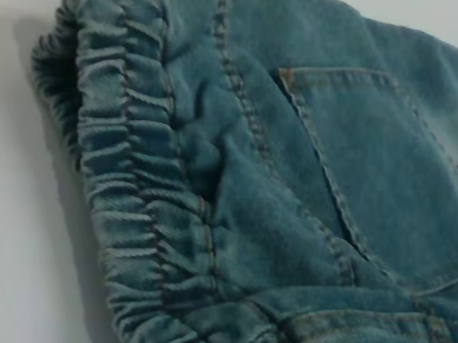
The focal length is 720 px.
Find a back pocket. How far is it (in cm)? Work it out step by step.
Position in the image: (391, 176)
Edge pixels: (345, 68), (441, 288)
Apparent span = √((441 - 345)² + (288 - 68)²) = 240 px
Real span ≈ 12.6 cm
Depth = focal length × real span / apparent span = 720 × 12.6 / 240 = 37.8 cm
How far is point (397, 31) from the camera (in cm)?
44.1
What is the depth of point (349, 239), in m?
0.344
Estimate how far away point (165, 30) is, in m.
0.295
